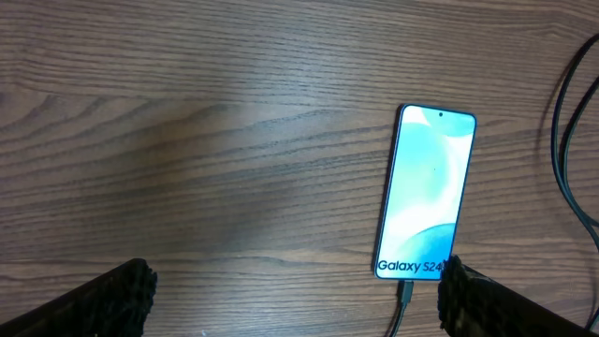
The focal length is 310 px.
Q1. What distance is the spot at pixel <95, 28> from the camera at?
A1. 0.211m.

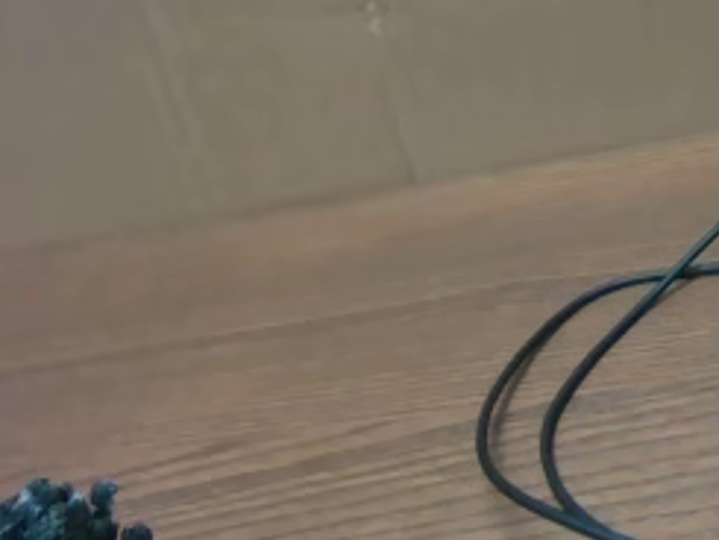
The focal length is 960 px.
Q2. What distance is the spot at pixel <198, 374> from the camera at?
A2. 0.531m.

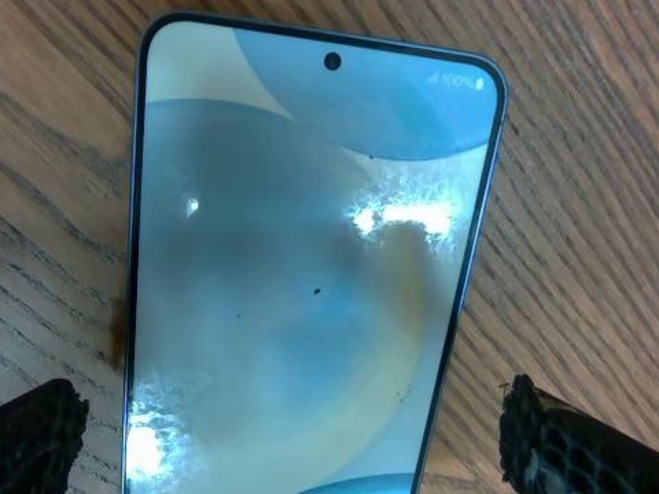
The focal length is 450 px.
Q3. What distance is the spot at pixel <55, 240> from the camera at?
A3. 0.098m.

